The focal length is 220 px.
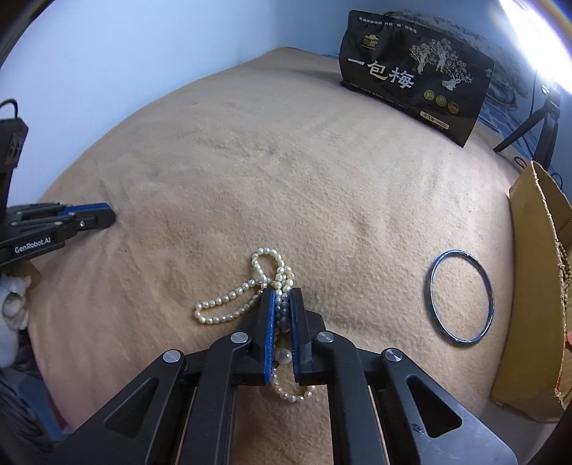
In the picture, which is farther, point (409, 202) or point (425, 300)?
point (409, 202)

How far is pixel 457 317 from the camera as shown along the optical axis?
103 mm

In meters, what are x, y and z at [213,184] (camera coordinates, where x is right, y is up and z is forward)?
(-0.056, 0.044, 0.171)

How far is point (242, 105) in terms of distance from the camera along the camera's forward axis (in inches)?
9.88

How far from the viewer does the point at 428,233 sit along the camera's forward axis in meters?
0.138

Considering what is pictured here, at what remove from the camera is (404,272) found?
12.3 cm

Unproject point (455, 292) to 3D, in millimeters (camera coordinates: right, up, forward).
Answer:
(118, -37, 112)

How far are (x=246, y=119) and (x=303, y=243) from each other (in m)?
0.175

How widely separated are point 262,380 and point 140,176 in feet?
0.719

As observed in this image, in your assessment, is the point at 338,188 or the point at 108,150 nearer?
the point at 338,188

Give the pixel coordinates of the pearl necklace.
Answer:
(250, 290)

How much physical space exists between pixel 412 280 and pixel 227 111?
0.272 m

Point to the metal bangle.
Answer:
[459, 297]

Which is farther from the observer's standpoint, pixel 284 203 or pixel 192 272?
pixel 284 203

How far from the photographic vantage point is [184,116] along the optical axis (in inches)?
9.76

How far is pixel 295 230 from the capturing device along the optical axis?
14.4 centimetres

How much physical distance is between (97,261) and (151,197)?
0.247 ft

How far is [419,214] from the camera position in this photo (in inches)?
5.81

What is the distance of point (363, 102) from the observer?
25.8 cm

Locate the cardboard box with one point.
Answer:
[536, 297]
